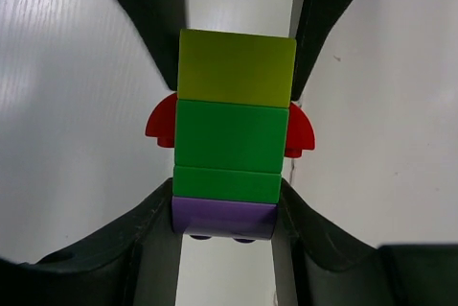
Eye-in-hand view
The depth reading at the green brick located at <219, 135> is 10.8 centimeters.
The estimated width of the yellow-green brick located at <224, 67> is 1.9 centimeters.
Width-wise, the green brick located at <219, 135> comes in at 1.9 centimeters.
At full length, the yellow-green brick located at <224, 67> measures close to 3.1 centimeters.
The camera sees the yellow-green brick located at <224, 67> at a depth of 10.4 centimeters.
